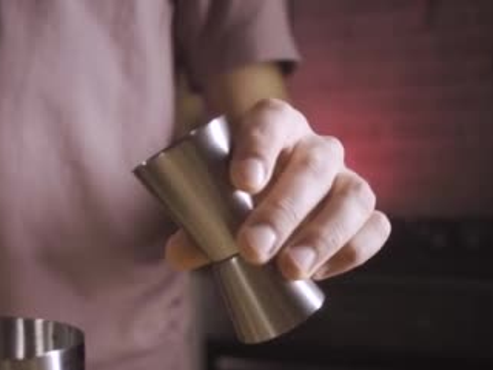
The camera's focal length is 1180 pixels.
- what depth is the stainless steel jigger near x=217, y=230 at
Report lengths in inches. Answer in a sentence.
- The distance between the lens and the stainless steel jigger near x=217, y=230 is 21.9 in.
